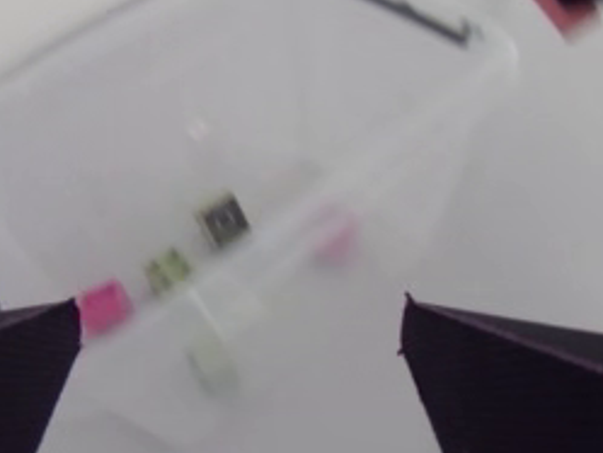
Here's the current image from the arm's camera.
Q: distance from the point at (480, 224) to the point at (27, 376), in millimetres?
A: About 382 mm apart.
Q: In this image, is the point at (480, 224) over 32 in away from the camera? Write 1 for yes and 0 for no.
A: 0
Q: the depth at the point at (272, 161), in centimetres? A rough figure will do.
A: 46 cm.
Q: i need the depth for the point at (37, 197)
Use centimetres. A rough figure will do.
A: Estimated at 31 cm.
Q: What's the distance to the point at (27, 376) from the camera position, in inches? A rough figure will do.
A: It's roughly 3 in from the lens.
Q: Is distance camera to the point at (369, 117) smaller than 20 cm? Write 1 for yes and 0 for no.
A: 0
